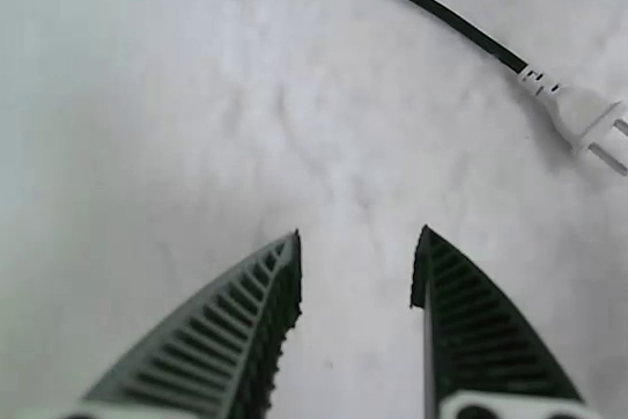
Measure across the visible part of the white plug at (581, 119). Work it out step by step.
Physical size ≈ 2.1 cm
Opposite edges: (571, 145), (594, 92)
Apparent size = √((594 - 571)² + (145 - 92)²) = 58 px
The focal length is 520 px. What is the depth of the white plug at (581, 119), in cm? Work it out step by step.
Depth = focal length × physical size / apparent size = 520 × 2.1 / 58 = 18.8 cm
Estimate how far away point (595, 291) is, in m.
0.18
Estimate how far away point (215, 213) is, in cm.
20.8
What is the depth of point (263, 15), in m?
0.23
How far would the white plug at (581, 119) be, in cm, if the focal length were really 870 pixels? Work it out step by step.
Depth = focal length × physical size / apparent size = 870 × 2.1 / 58 = 31.5 cm
